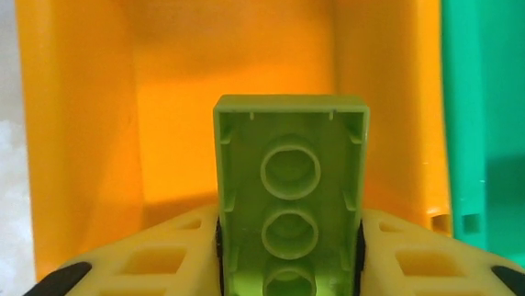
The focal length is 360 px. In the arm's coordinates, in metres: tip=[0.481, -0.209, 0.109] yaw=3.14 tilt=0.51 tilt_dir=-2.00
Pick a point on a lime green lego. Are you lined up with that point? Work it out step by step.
Lime green lego: pixel (291, 194)
Spot straight below the gripper: (290, 226)
Error right in the picture ≈ -0.003 m
Error up in the picture ≈ 0.012 m
Picture right, in the arm's axes = (cos(yaw), sin(yaw)) = (cos(3.14), sin(3.14)) = (-1.000, 0.002)
Picture up, in the arm's axes = (-sin(yaw), cos(yaw)) = (-0.002, -1.000)
Move = error right × picture right + error up × picture up = -0.003 × (-1.000, 0.002) + 0.012 × (-0.002, -1.000) = (0.003, -0.012) m
New position = tip + move = (0.481, -0.209) + (0.003, -0.012) = (0.484, -0.221) m
Length of the move = √(0.003² + (-0.012)²) = 0.012 m
Lined up (within 0.02 m)? 0.012 < 0.02, so yes
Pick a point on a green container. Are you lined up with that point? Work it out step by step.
Green container: pixel (499, 55)
Spot straight below the gripper: (290, 226)
Error right in the picture ≈ 0.141 m
Error up in the picture ≈ 0.057 m
Picture right, in the arm's axes = (cos(yaw), sin(yaw)) = (cos(3.14), sin(3.14)) = (-1.000, 0.002)
Picture up, in the arm's axes = (-sin(yaw), cos(yaw)) = (-0.002, -1.000)
Move = error right × picture right + error up × picture up = 0.141 × (-1.000, 0.002) + 0.057 × (-0.002, -1.000) = (-0.141, -0.057) m
New position = tip + move = (0.481, -0.209) + (-0.141, -0.057) = (0.340, -0.266) m
Length of the move = √((-0.141)² + (-0.057)²) = 0.152 m
Lined up (within 0.02 m)? 0.152 ≥ 0.02, so no
